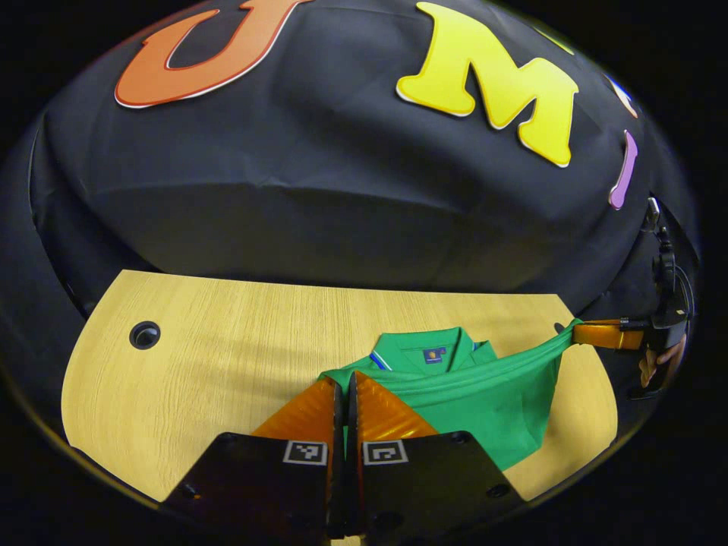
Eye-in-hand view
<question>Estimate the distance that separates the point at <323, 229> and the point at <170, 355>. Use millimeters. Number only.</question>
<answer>295</answer>
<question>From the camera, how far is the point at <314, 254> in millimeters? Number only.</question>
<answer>370</answer>
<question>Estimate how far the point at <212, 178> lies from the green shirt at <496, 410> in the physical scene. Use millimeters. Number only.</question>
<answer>529</answer>
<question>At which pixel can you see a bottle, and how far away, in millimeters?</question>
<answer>no bottle visible</answer>
